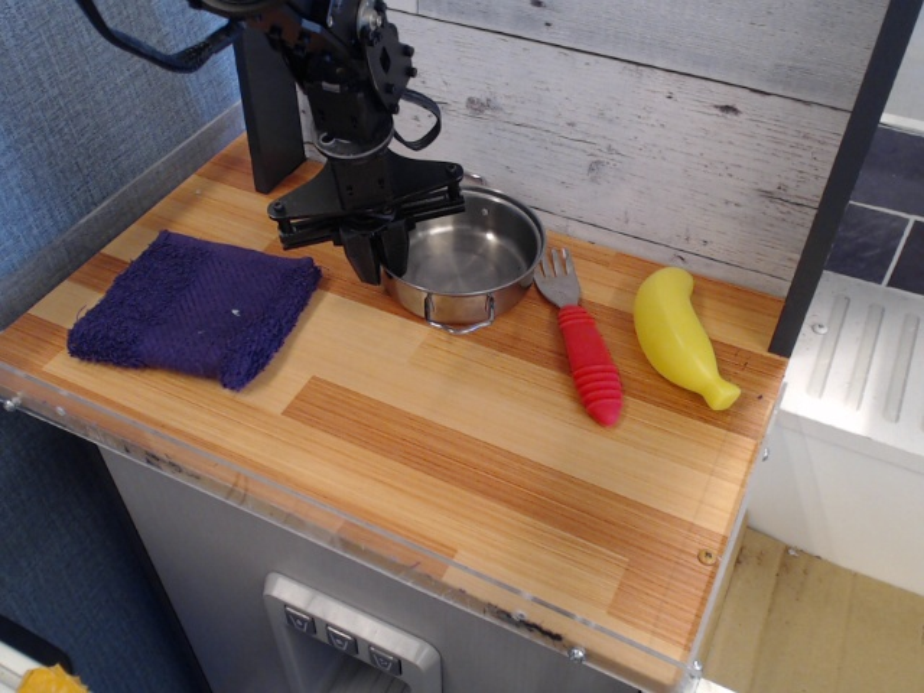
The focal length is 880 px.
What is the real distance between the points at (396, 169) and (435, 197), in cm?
2.7
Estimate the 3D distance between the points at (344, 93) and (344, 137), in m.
0.029
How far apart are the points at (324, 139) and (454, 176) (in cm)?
7.5
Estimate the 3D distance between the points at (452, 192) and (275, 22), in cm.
16.1
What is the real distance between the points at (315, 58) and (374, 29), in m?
0.042
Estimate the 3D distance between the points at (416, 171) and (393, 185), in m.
0.022
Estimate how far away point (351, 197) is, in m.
0.443
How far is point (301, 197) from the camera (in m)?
0.455
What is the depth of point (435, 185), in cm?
45.5
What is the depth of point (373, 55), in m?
0.365
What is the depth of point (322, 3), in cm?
32.7
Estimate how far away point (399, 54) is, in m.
0.395
